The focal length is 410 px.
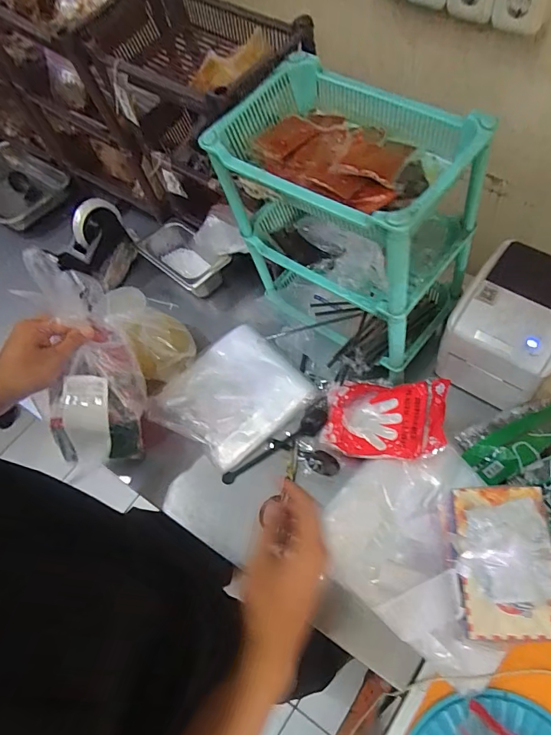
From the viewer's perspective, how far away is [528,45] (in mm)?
746

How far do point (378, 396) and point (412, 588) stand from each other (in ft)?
1.007

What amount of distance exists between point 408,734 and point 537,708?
0.174m

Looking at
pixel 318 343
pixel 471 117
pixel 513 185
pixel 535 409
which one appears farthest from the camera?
pixel 513 185

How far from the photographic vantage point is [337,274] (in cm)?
62.9

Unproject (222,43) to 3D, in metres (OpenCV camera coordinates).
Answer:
(-0.062, -0.486, 0.782)

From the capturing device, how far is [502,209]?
0.941 metres

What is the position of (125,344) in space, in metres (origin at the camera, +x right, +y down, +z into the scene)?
(-0.225, -0.020, 0.728)

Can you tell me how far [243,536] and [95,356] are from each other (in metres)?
0.348

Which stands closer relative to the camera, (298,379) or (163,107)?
(298,379)

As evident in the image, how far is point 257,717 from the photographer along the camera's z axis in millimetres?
294

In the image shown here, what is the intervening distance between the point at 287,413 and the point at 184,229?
0.466m

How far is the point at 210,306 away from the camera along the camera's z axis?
2.948 feet

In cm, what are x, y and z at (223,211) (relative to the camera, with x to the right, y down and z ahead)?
(-7.2, -25.1, 80.7)

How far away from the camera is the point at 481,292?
0.586 metres

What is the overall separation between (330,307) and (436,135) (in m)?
0.299

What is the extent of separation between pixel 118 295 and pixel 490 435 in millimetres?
637

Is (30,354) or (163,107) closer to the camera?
(30,354)

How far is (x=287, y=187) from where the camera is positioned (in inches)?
20.83

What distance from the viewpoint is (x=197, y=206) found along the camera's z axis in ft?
3.033

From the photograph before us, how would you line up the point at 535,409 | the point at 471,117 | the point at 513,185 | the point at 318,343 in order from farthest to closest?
the point at 513,185 > the point at 318,343 > the point at 535,409 > the point at 471,117

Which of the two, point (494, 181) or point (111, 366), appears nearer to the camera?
point (111, 366)

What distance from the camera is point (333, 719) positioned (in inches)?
40.58
